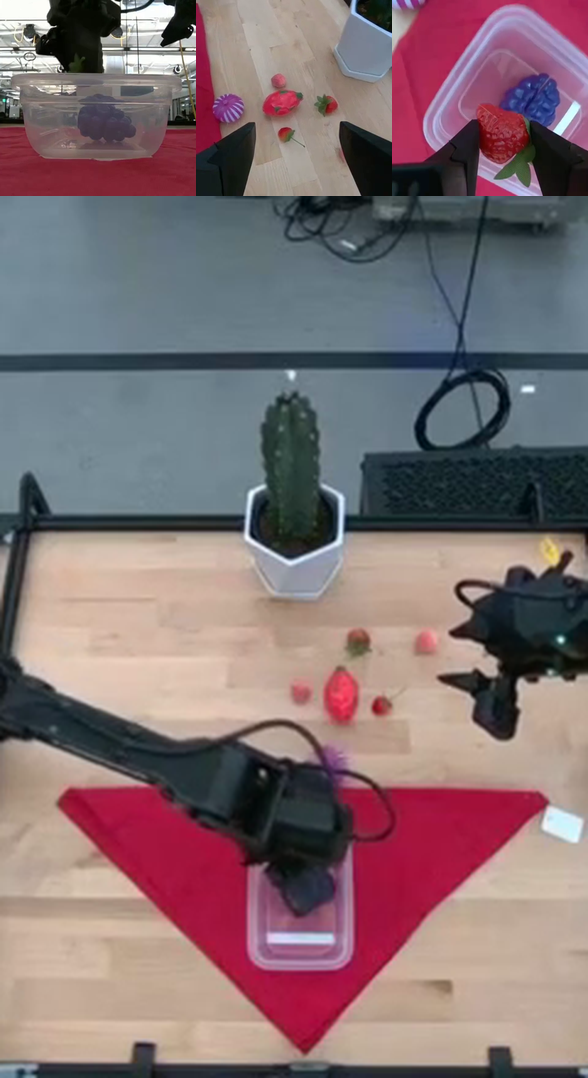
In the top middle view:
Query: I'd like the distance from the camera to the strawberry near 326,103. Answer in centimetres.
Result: 33.5 centimetres
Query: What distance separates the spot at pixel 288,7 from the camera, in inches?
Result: 19.3 inches
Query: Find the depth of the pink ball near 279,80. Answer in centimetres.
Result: 35.6 centimetres
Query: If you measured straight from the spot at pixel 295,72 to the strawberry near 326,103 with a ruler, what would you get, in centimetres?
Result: 10.7 centimetres
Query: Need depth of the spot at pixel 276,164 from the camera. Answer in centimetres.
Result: 30.3 centimetres
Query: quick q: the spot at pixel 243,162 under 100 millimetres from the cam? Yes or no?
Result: yes
